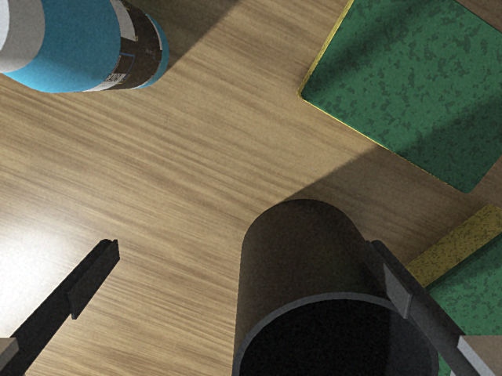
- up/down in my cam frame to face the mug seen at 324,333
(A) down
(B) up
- (A)
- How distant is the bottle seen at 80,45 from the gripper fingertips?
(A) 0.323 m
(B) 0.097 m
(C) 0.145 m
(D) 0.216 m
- (B)
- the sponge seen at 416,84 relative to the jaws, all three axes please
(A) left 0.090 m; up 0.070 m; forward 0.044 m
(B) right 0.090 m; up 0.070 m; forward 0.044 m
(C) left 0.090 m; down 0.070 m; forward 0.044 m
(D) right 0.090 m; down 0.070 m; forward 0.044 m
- (B)
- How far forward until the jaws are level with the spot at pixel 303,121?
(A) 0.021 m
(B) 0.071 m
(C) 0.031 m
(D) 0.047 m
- (B)
